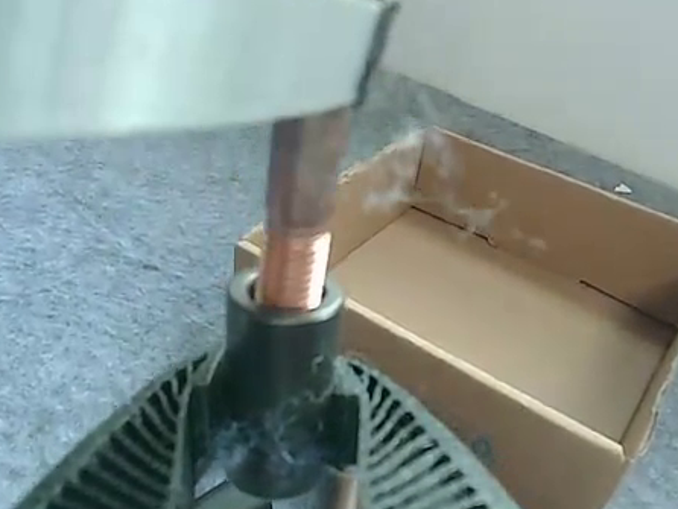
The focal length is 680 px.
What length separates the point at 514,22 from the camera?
0.478m

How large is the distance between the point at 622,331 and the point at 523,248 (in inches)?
2.47

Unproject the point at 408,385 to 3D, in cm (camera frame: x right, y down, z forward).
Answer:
(2.4, 4.5, 24.0)

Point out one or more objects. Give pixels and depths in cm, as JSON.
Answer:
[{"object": "box", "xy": [528, 313], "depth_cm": 33.0}, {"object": "black sleeve", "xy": [280, 376], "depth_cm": 10.6}]

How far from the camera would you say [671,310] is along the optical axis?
326 millimetres

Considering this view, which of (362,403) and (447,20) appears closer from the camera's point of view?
(362,403)

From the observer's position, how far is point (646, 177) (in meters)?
0.458

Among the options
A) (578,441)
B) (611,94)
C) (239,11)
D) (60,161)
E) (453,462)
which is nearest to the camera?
(239,11)

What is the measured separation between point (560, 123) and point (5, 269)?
367mm

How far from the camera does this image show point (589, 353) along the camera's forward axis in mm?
312

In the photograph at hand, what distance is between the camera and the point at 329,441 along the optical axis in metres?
0.115

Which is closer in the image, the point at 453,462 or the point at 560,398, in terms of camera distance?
the point at 453,462

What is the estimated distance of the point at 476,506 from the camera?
0.088m

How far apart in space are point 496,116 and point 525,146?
0.047 meters

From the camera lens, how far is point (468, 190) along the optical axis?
1.187 feet

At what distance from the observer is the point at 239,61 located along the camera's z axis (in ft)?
0.205

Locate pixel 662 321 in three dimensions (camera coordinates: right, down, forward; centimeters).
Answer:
(15.3, 3.2, 33.1)
